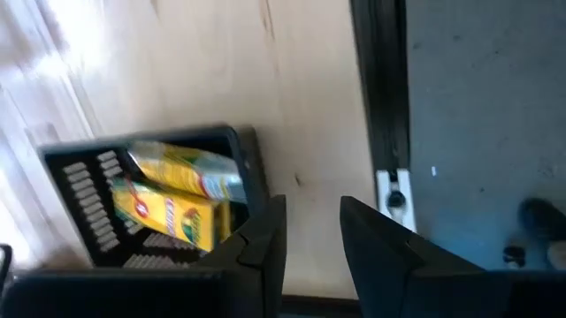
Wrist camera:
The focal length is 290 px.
The gripper-frame move from the fingertips to the yellow oblong packet seen at (x=189, y=216) is 8cm to the left, 5cm down and 8cm forward.
